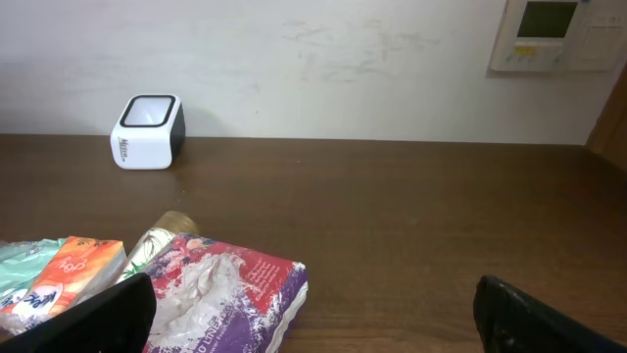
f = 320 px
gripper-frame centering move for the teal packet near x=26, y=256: 253 mm to the left / 110 mm down.
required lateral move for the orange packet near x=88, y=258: Left.
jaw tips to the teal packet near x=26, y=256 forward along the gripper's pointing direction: 150 mm.
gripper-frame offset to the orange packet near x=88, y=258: 182 mm to the left / 97 mm down / 132 mm forward.
